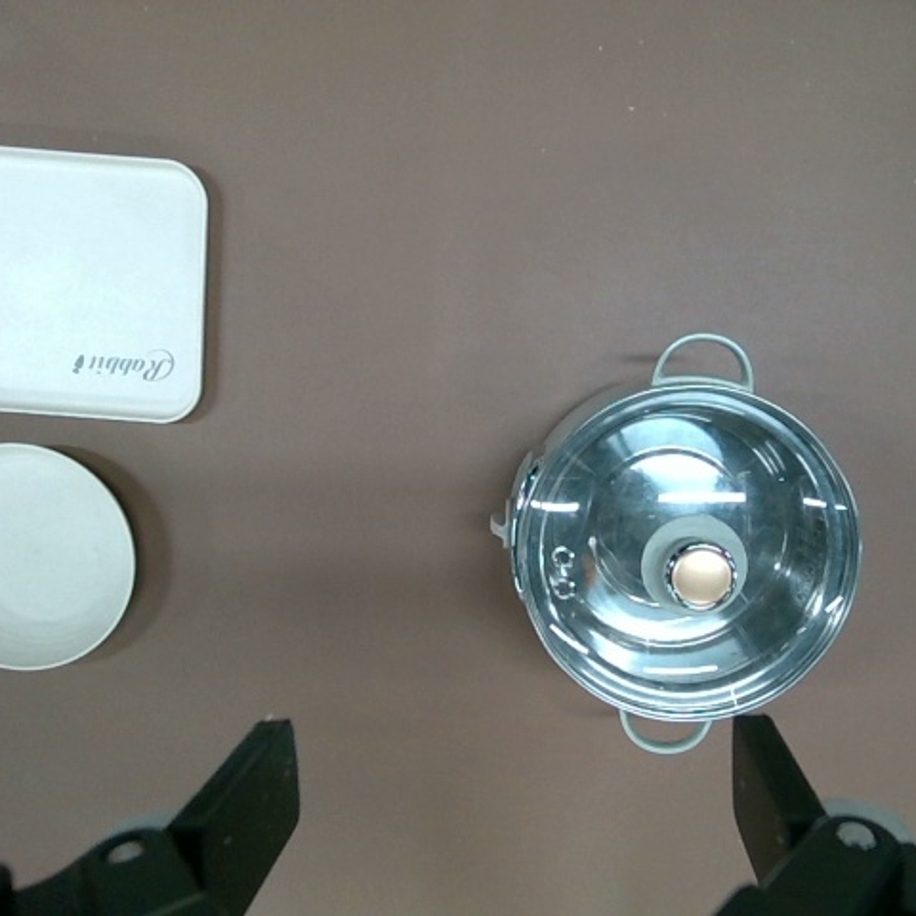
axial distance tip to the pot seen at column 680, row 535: 31.9 cm.
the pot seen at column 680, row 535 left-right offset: 9.0 cm to the right.
